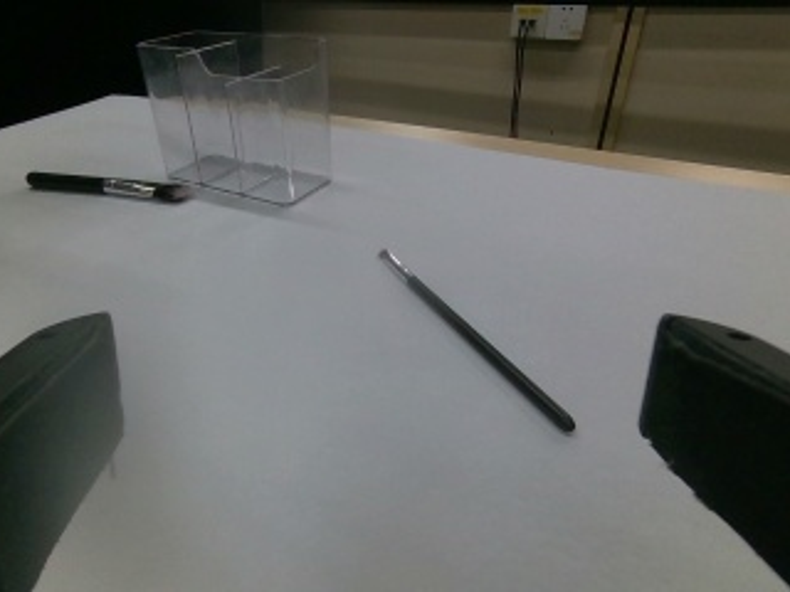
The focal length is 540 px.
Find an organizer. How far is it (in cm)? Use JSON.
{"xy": [233, 82], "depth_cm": 33.8}
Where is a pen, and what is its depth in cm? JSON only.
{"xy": [507, 368], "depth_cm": 22.0}
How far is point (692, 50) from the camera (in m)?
1.219
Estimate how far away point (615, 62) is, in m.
1.293
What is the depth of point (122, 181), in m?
0.399
